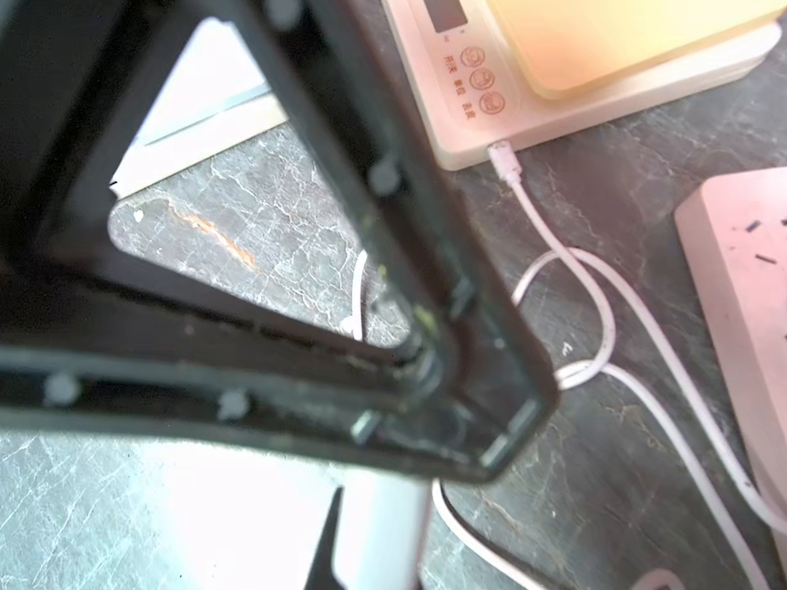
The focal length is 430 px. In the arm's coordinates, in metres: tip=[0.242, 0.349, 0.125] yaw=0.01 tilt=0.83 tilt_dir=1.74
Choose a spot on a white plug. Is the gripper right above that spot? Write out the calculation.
White plug: at (382, 532)
Spot straight below the gripper: (396, 478)
Offset right in the image ~ 0.010 m, ignoring height (the point only appears left of the landing spot because of the viewpoint)
Offset up in the image ~ 0.003 m
Image right, in the arm's axes = (cos(yaw), sin(yaw)) = (cos(0.01), sin(0.01)) = (1.000, 0.010)
Image up, in the arm's axes = (-sin(yaw), cos(yaw)) = (-0.010, 1.000)
Move = offset right * image right + offset up * image up = 0.010 * (1.000, 0.010) + 0.003 * (-0.010, 1.000) = (0.010, 0.003) m
Goal = tip + move = (0.242, 0.349) + (0.010, 0.003) = (0.252, 0.352) m
Distance to move = sqrt(0.010**2 + 0.003**2) = 0.010 m
Lined up (within 0.02 m)? 0.010 < 0.02, so yes
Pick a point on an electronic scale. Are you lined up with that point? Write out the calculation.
Electronic scale: at (582, 24)
Spot straight below the gripper: (396, 478)
Offset right in the image ~ 0.101 m
Offset up in the image ~ 0.194 m
Image right, in the arm's axes = (cos(yaw), sin(yaw)) = (cos(0.01), sin(0.01)) = (1.000, 0.010)
Image up, in the arm's axes = (-sin(yaw), cos(yaw)) = (-0.010, 1.000)
Move = offset right * image right + offset up * image up = 0.101 * (1.000, 0.010) + 0.194 * (-0.010, 1.000) = (0.099, 0.195) m
Goal = tip + move = (0.242, 0.349) + (0.099, 0.195) = (0.341, 0.544) m
Distance to move = sqrt(0.099**2 + 0.195**2) = 0.219 m
Lined up (within 0.02 m)? 0.219 >= 0.02, so no
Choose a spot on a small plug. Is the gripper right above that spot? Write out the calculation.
Small plug: at (501, 153)
Spot straight below the gripper: (396, 478)
Offset right in the image ~ 0.058 m
Offset up in the image ~ 0.139 m
Image right, in the arm's axes = (cos(yaw), sin(yaw)) = (cos(0.01), sin(0.01)) = (1.000, 0.010)
Image up, in the arm's axes = (-sin(yaw), cos(yaw)) = (-0.010, 1.000)
Move = offset right * image right + offset up * image up = 0.058 * (1.000, 0.010) + 0.139 * (-0.010, 1.000) = (0.057, 0.140) m
Goal = tip + move = (0.242, 0.349) + (0.057, 0.140) = (0.299, 0.489) m
Distance to move = sqrt(0.057**2 + 0.140**2) = 0.151 m
Lined up (within 0.02 m)? 0.151 >= 0.02, so no
